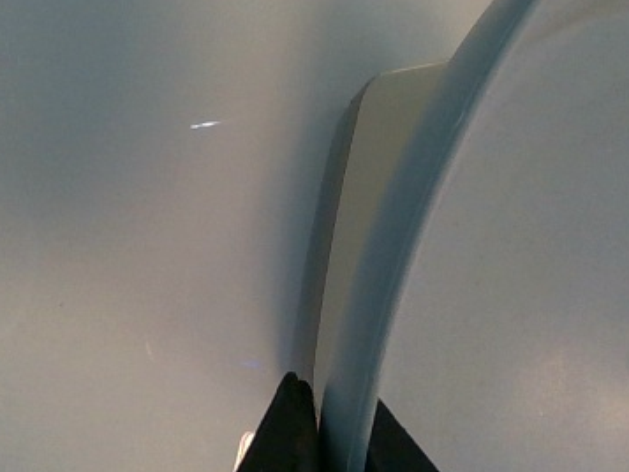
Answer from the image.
How far into the scene is the plate at (610, 273), counting from the camera? That's 149 mm.
Guess how far point (189, 178) is from the lens. Somewhere near 406 mm.
Going by depth from the camera, is point (314, 263) the nearer one relative to point (85, 226)? Write 1 for yes and 0 for no. 0
Estimate the camera's range to point (203, 210). It's roughly 412 mm from the lens.
please estimate depth for point (503, 324) It's roughly 131 mm from the lens.
the depth at point (494, 73)? Maybe 83 mm.
